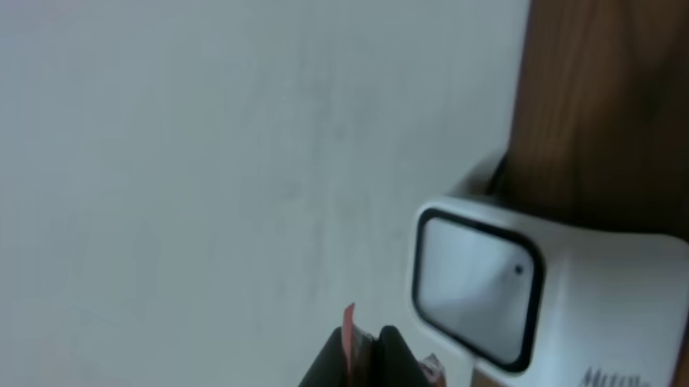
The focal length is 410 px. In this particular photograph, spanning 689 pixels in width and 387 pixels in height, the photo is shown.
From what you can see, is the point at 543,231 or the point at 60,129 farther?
the point at 60,129

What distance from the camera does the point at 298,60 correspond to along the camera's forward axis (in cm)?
26.4

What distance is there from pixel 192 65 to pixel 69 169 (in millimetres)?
99

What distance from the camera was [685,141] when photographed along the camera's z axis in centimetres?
17.1

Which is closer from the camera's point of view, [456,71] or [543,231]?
[543,231]

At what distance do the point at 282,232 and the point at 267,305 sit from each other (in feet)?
0.187

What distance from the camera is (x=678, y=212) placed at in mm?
174

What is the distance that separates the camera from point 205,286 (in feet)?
0.947

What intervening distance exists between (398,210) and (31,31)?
24.9 centimetres

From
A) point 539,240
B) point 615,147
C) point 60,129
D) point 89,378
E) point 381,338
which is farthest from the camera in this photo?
point 89,378

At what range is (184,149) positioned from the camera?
0.265 metres

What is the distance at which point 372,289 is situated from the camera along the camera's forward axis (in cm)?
31.4

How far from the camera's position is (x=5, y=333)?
0.876ft

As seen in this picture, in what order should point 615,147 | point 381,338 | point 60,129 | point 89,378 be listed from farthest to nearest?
1. point 89,378
2. point 60,129
3. point 615,147
4. point 381,338

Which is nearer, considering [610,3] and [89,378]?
[610,3]

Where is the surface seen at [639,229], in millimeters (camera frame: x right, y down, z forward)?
(146, 18, 192)

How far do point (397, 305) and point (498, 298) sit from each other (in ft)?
0.459

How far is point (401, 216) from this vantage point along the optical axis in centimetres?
30.3

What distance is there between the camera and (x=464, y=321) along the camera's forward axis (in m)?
0.211

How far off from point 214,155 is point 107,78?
0.074 m

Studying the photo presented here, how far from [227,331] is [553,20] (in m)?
0.306

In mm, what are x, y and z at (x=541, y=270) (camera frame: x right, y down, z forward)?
(85, 33, 171)

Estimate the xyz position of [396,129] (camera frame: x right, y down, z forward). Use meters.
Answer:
(0.037, -0.045, 0.285)
